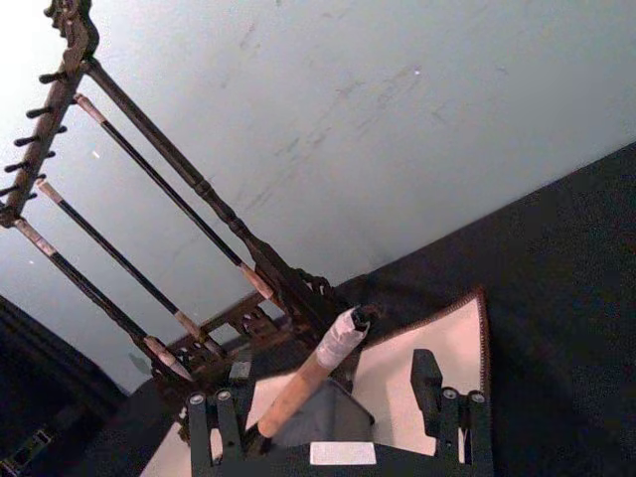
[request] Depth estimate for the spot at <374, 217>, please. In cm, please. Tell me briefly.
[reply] Somewhere near 45.3 centimetres.
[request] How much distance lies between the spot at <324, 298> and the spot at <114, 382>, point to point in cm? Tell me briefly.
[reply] Best guess: 95.2 centimetres.
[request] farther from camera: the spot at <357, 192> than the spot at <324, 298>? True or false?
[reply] True
